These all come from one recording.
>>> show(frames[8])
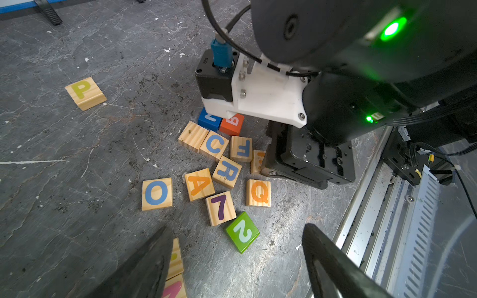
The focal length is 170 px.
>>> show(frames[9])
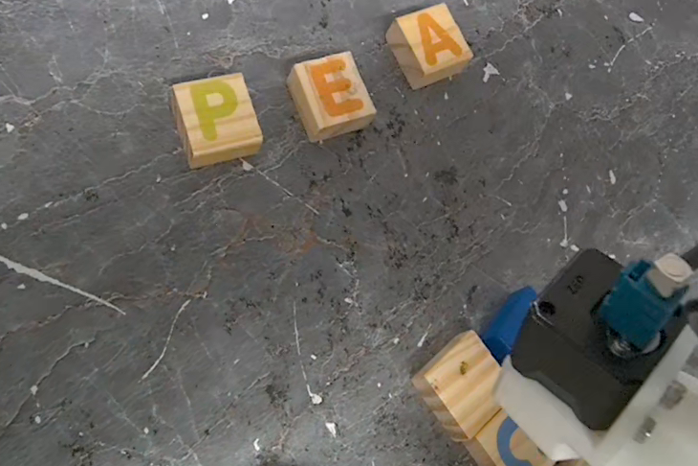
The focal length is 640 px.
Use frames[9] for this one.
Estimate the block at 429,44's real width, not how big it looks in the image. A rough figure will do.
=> Something like 3 cm.
